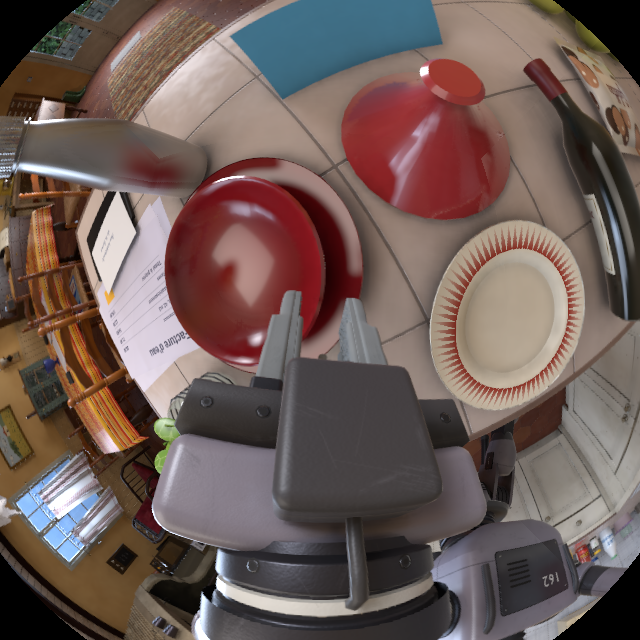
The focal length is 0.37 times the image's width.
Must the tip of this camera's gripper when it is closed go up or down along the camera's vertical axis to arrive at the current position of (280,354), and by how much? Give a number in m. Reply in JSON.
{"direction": "down", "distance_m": 0.020}

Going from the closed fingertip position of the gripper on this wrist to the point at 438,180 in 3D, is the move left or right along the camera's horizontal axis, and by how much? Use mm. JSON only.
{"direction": "right", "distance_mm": 93}

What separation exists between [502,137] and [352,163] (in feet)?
0.51

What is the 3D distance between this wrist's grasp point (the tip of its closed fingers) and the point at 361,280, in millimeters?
63

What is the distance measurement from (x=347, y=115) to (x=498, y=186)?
15.6cm

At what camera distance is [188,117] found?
20.6 cm

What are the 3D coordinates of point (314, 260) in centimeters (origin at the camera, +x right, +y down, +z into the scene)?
(-0.4, -4.8, 19.0)

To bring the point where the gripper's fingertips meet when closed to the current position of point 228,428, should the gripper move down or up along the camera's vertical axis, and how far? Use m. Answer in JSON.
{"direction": "down", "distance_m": 0.035}

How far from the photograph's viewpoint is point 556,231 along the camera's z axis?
15.1cm

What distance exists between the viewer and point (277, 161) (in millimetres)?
186

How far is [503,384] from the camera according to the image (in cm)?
19.9

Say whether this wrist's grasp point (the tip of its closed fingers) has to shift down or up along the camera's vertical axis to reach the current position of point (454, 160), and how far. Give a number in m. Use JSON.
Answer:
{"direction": "up", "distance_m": 0.115}

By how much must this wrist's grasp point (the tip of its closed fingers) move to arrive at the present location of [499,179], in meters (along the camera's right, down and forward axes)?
(0.162, -0.122, -0.012)

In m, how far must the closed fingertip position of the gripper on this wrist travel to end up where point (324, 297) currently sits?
0.06

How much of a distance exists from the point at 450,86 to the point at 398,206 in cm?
11.8

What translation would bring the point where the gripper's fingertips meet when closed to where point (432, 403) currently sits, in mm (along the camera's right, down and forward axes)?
(40, 35, -83)

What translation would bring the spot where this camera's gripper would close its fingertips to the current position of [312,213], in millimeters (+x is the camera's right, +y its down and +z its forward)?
(-7, -90, 40)

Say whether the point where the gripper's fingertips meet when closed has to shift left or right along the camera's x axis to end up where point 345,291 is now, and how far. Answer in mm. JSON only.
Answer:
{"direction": "right", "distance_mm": 22}

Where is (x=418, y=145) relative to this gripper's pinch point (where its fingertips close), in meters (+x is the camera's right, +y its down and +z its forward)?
(0.072, -0.124, -0.025)

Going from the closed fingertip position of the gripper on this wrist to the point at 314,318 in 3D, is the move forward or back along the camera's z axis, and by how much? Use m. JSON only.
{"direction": "forward", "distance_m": 0.029}
